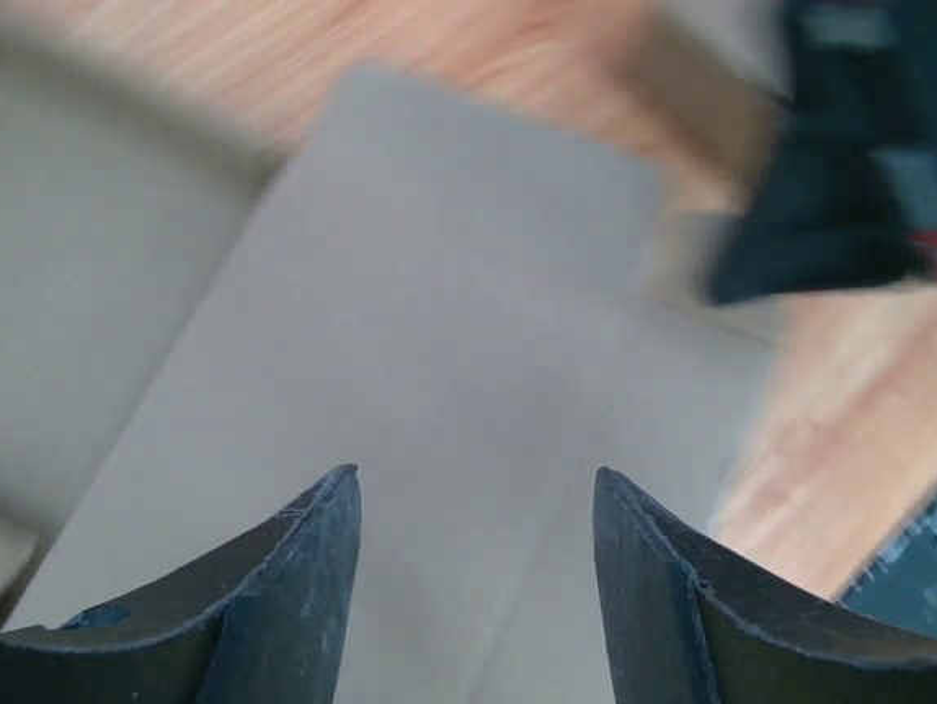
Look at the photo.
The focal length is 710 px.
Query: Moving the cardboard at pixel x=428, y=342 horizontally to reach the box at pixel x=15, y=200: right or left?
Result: left
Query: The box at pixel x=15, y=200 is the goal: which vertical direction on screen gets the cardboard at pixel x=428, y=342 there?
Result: up
